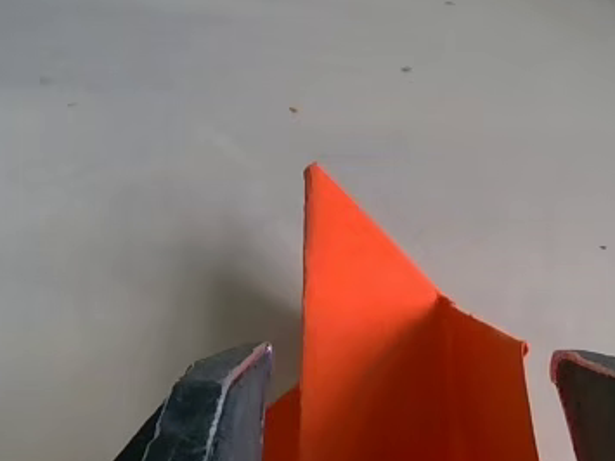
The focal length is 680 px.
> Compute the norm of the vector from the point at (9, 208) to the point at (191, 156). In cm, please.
5.1
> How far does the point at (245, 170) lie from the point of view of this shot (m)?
0.202
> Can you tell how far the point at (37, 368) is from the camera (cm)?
15.0
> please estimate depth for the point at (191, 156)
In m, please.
0.205
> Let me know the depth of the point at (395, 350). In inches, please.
5.4
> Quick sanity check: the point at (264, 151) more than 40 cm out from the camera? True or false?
False
